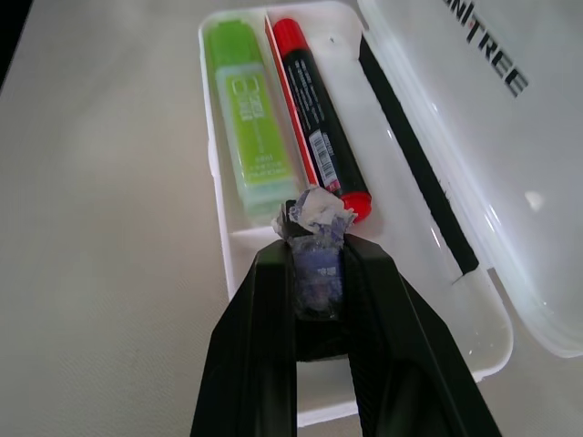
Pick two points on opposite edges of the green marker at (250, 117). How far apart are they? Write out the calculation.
Real size ≈ 2.2 cm
Edges: (224, 123), (272, 113)
Size in pixels = √((272 − 224)² + (123 − 113)²) = 49 px
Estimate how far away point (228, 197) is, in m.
0.15
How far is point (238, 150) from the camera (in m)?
0.15
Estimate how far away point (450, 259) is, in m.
0.14
